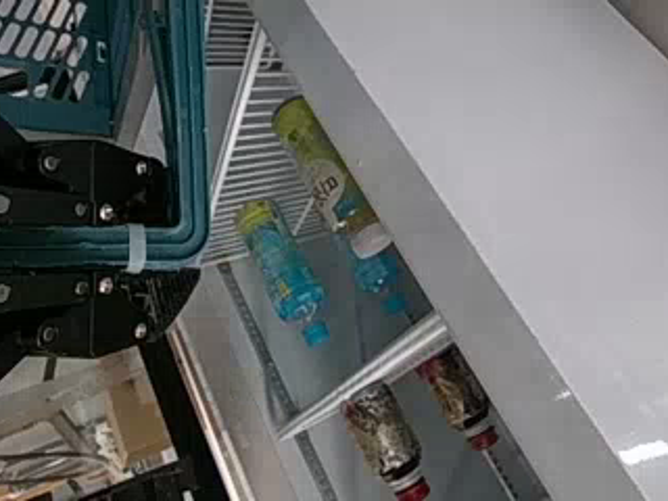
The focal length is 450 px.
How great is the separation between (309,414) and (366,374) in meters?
0.146

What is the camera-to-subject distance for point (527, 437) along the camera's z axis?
20.2 cm

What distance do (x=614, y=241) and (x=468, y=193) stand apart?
98mm

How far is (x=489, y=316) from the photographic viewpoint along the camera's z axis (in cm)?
20.7

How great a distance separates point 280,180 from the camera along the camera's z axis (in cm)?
64.5

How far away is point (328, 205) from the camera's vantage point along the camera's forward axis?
0.449 metres

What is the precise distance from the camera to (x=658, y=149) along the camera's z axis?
353 millimetres

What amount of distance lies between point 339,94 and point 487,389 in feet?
0.579

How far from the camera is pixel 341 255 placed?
86.5cm

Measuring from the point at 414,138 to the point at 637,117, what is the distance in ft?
0.859

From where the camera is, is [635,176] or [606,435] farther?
[635,176]

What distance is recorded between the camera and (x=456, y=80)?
287mm

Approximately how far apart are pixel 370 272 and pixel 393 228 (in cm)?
41.5

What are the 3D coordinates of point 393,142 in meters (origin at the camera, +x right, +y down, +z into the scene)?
(0.031, -0.056, 0.233)

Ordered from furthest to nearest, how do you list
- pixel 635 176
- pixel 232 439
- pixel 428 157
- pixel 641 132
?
1. pixel 232 439
2. pixel 641 132
3. pixel 635 176
4. pixel 428 157

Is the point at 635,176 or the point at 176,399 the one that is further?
the point at 176,399

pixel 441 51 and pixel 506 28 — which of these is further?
pixel 506 28

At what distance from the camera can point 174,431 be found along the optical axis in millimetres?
598

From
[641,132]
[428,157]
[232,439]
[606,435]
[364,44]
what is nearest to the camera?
[606,435]

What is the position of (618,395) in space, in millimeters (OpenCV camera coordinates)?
(121, 62, 189)

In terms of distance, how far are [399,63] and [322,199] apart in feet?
0.657

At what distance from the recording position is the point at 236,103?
1.522 ft

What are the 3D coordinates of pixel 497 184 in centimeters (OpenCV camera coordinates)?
(8.8, -3.5, 24.1)
